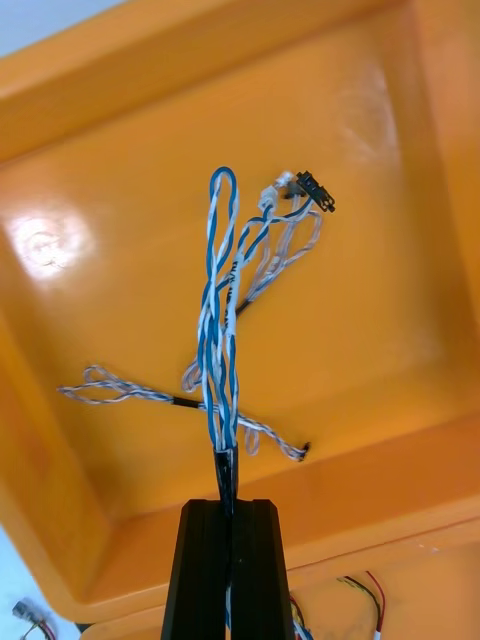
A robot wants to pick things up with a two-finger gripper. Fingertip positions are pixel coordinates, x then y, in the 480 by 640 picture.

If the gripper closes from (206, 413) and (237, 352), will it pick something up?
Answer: Yes

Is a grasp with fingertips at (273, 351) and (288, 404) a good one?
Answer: No

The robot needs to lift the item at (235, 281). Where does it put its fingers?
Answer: [[201, 349], [270, 396]]

